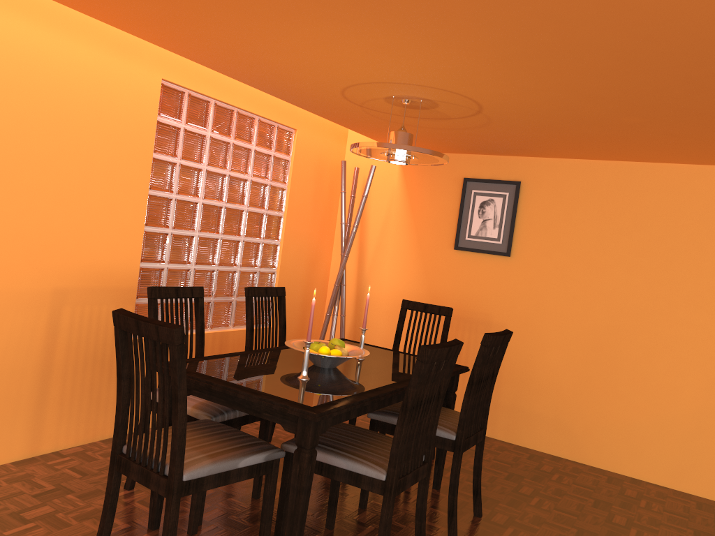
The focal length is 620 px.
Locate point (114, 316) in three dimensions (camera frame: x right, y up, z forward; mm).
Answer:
(-685, -137, 1743)

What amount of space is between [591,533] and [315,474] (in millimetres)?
1204

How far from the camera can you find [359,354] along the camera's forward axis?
2432mm

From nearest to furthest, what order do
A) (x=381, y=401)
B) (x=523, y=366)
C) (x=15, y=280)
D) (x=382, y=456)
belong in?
(x=382, y=456) < (x=381, y=401) < (x=15, y=280) < (x=523, y=366)

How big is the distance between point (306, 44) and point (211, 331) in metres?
1.87

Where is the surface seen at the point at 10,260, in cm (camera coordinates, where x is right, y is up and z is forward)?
(-135, 3, 241)

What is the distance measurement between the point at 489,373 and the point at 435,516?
2.10 ft

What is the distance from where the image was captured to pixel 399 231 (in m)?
4.13

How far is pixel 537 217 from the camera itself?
12.0 ft

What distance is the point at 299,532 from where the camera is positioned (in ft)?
6.01

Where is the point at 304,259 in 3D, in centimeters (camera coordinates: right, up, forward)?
(-35, 5, 411)

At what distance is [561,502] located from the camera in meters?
2.88

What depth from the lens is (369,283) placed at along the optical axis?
423 cm

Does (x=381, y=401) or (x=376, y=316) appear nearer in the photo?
(x=381, y=401)

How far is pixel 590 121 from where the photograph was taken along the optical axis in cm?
264

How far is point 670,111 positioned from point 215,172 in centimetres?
217

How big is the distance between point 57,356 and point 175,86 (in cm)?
137

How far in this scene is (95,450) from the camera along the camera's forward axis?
2.76 metres

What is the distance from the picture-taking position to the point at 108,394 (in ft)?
9.49

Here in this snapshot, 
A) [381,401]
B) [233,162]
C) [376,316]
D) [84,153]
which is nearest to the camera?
[381,401]

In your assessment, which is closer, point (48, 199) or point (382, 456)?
point (382, 456)

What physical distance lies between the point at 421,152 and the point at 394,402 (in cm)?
100
